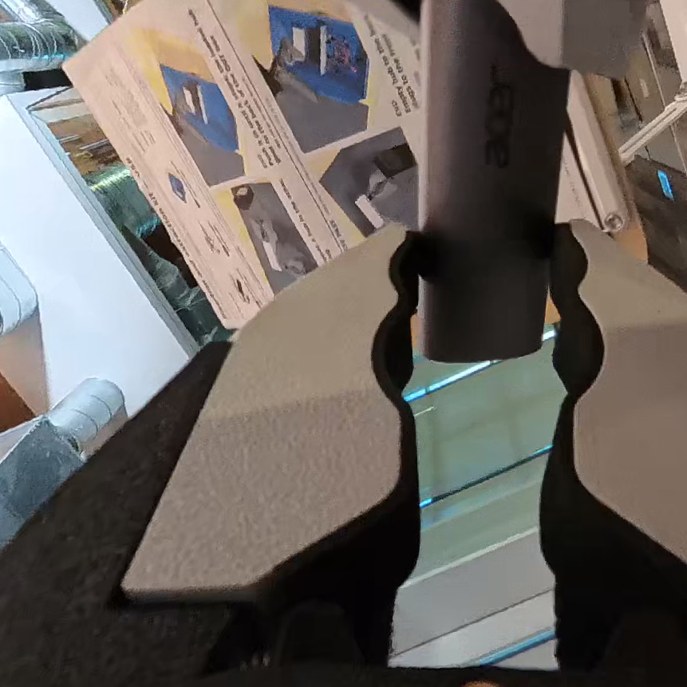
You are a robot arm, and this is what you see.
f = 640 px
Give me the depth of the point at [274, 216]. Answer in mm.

Depth: 532 millimeters.

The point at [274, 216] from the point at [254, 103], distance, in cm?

About 9.3 centimeters apart.

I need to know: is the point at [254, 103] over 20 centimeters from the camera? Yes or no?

yes

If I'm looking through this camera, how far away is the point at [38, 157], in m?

2.808 meters from the camera.

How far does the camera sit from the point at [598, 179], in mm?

It's 379 millimeters away.

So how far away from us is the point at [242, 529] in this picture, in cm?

7.4 centimeters, roughly.

